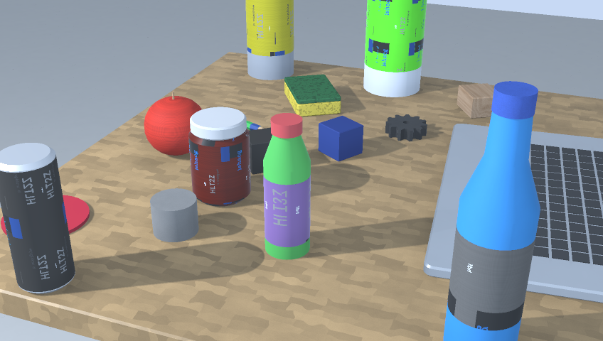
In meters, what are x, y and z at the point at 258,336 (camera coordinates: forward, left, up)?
(0.636, 0.037, -0.142)

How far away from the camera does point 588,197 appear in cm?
82.7

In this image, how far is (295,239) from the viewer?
730 millimetres

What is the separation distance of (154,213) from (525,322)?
14.76 inches

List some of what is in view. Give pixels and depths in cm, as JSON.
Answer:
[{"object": "sponge", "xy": [312, 95], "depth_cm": 106.3}, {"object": "gear", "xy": [406, 127], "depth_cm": 98.9}]

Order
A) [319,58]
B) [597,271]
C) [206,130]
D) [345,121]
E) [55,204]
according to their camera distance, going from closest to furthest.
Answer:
1. [55,204]
2. [597,271]
3. [206,130]
4. [345,121]
5. [319,58]

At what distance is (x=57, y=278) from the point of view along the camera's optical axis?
2.244ft

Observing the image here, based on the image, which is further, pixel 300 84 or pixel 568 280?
pixel 300 84

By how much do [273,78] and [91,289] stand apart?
58.1 cm

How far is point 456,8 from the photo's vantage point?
5.16 metres

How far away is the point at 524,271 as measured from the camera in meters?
0.56

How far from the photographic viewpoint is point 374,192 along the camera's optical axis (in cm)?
86.4

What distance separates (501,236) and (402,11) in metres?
0.59

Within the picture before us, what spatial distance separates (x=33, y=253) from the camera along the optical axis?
663 millimetres

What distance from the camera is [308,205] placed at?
2.382 feet

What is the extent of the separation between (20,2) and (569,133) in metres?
5.00

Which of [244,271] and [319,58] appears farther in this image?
[319,58]

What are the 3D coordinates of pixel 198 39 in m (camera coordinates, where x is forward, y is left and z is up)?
(4.513, 0.625, 0.798)
